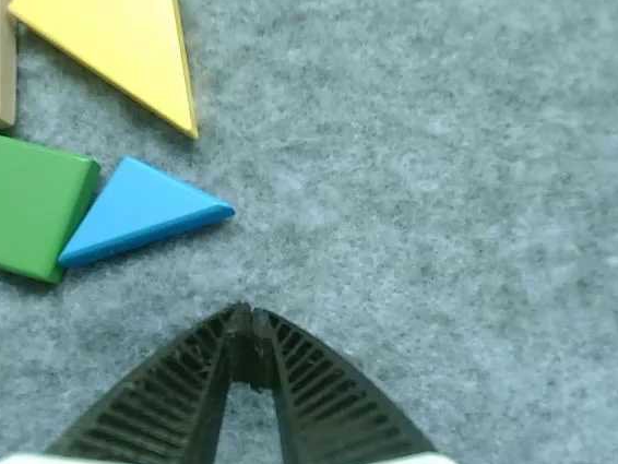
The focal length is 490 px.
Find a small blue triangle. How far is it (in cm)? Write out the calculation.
Position in the image: (144, 206)
Endpoints: (122, 160), (148, 242)
Apparent size = sqrt((148 - 122)**2 + (242 - 160)**2) = 86 px
True size ~ 2.4 cm
Depth = focal length * true size / apparent size = 490 * 2.4 / 86 = 13.7 cm
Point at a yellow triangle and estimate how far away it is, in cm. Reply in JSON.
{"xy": [110, 13], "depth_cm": 13.9}
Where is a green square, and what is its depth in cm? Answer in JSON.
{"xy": [21, 201], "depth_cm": 13.1}
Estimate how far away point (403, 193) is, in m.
0.14
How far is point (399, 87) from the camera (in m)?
0.14
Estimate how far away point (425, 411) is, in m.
0.13
